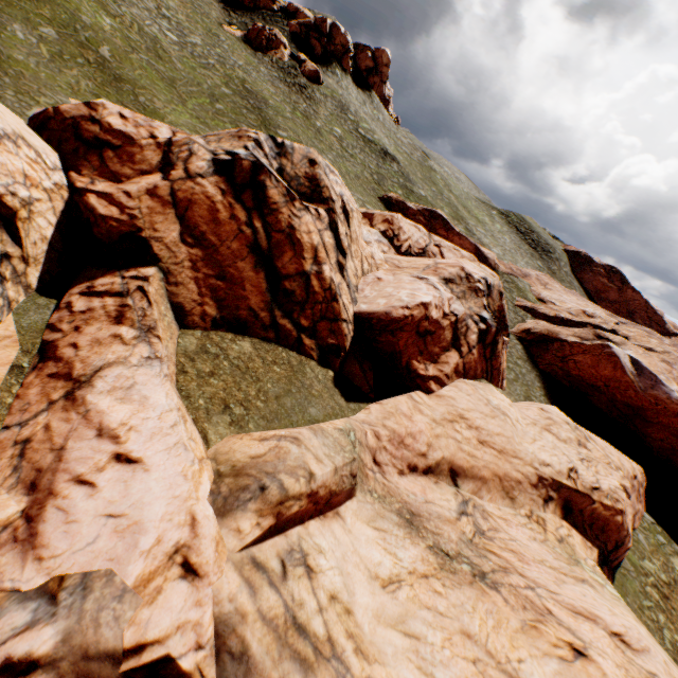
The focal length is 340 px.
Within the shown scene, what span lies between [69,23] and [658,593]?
53228 mm

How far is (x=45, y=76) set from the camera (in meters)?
20.1

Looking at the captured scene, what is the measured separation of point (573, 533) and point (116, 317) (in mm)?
22784

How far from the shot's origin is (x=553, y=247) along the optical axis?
66.2 meters

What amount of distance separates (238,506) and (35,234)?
12.2 m

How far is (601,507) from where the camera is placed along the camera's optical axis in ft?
57.1

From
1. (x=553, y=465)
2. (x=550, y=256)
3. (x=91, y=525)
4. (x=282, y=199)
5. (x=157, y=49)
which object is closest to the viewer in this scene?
(x=91, y=525)

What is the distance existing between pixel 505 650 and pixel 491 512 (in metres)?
6.35

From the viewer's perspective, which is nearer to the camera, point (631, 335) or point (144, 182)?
point (144, 182)

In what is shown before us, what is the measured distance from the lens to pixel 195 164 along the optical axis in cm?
1558

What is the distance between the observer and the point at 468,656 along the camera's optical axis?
9336mm

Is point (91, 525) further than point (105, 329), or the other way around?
point (105, 329)

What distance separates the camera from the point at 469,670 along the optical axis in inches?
356

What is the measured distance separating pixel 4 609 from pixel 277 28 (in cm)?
7038

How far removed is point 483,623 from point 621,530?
41.8 ft

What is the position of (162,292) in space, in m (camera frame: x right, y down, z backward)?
(-7.37, -1.92, -14.16)

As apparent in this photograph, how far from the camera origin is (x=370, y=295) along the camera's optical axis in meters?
22.0

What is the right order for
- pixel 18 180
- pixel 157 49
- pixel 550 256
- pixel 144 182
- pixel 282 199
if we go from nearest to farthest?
pixel 18 180
pixel 144 182
pixel 282 199
pixel 157 49
pixel 550 256

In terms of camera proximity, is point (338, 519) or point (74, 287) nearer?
point (338, 519)

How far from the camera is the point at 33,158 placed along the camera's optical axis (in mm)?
12469

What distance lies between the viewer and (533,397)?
28.9 metres

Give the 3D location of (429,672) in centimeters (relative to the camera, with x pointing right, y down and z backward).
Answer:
(234, 862, -877)

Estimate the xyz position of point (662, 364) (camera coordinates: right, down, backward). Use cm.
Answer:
(3347, 268, -3506)
